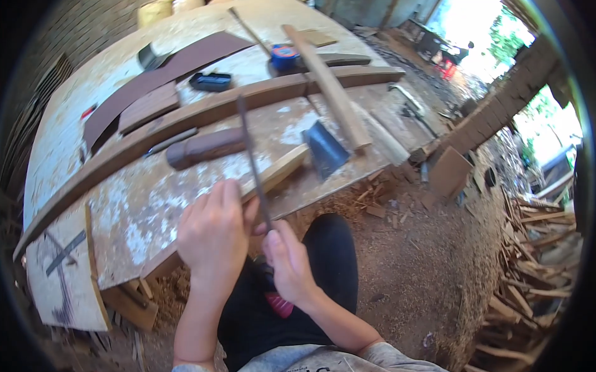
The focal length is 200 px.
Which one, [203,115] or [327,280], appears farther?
[327,280]

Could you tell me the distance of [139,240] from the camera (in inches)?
9.75

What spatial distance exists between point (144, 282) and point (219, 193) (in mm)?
1066

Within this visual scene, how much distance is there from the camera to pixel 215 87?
38.9cm

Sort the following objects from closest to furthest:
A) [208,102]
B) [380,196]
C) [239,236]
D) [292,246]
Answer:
[239,236] < [292,246] < [208,102] < [380,196]

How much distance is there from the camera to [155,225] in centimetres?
26.4

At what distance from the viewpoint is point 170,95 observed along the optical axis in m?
0.327

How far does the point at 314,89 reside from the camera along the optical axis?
41.7 centimetres

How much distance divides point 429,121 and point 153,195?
2.399ft

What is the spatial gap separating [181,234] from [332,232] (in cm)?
40.6

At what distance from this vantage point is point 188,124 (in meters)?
0.321

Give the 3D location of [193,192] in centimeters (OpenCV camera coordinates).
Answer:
(-17.9, 1.1, 29.9)

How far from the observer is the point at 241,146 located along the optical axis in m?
0.341

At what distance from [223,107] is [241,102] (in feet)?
0.127

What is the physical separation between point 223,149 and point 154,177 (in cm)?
15.1

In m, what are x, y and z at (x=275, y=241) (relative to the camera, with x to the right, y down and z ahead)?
(-0.029, 0.073, 0.246)

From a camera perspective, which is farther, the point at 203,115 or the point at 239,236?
the point at 203,115

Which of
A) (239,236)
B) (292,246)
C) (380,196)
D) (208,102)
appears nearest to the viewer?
(239,236)

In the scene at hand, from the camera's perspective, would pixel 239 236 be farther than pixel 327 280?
No

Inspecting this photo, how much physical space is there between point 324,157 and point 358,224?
2.873 feet

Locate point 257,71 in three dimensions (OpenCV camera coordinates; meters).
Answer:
(-0.105, -0.301, 0.440)

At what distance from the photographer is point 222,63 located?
1.409ft

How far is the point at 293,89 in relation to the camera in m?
0.392
